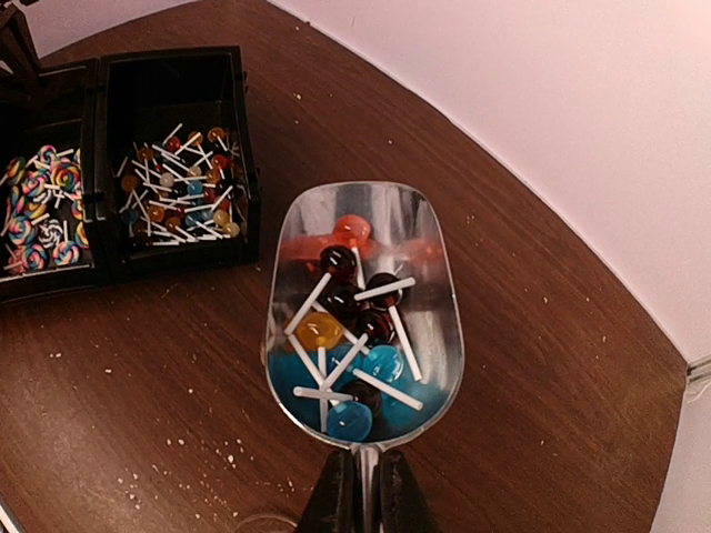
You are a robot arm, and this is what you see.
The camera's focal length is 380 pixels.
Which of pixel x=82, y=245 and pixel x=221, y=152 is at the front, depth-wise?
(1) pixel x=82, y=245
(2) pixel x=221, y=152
(1)
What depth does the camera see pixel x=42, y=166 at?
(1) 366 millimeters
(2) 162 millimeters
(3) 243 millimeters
(3)
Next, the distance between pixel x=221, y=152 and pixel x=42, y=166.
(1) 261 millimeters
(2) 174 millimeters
(2)
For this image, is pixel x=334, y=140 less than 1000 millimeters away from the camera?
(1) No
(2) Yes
(2)
